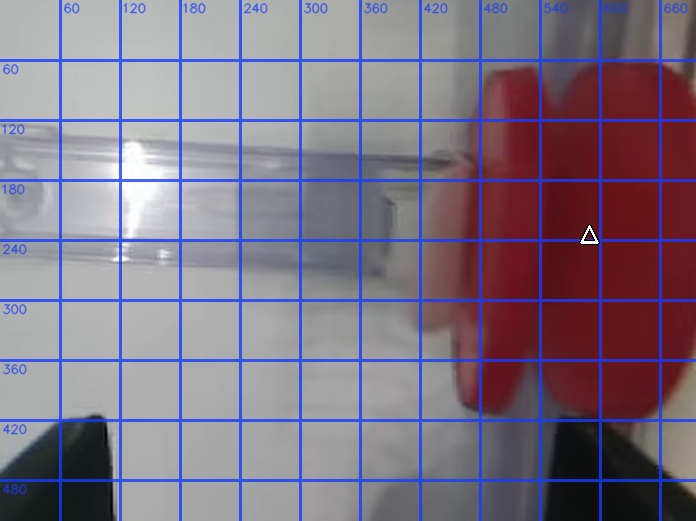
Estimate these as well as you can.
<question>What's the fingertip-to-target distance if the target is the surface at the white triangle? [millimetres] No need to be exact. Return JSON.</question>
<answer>{"answer_mm": 109}</answer>
